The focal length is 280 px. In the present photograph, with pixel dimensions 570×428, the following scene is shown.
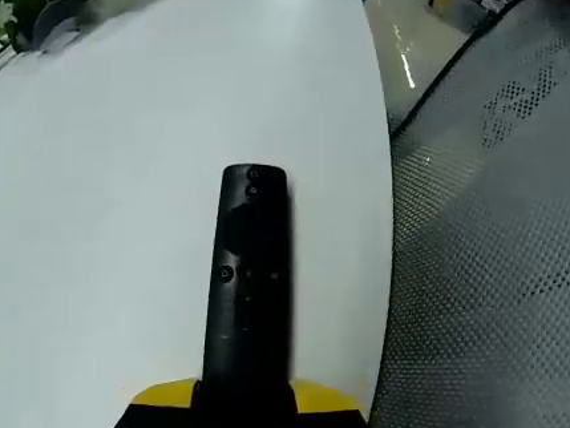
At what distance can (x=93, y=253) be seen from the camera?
0.448 ft

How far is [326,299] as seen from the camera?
140mm

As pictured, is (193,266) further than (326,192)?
No

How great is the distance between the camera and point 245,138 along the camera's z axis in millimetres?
190

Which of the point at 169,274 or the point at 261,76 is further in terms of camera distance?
the point at 261,76

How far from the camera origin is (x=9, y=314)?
10.6 cm

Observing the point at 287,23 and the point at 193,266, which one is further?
the point at 287,23

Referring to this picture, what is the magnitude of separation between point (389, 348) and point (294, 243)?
0.08 m

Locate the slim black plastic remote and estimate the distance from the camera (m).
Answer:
(246, 299), 0.112 m

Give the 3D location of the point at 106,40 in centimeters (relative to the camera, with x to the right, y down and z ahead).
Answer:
(-23.2, -25.2, 27.7)

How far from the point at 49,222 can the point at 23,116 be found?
0.18 m

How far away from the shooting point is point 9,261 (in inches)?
4.83

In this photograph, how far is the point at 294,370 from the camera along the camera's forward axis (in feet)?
0.40

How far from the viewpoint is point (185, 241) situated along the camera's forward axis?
0.486 ft

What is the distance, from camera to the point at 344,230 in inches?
6.37

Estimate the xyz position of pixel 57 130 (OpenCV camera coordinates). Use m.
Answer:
(-0.200, -0.083, 0.184)

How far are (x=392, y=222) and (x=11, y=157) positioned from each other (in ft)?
1.08

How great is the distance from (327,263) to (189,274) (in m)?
0.07
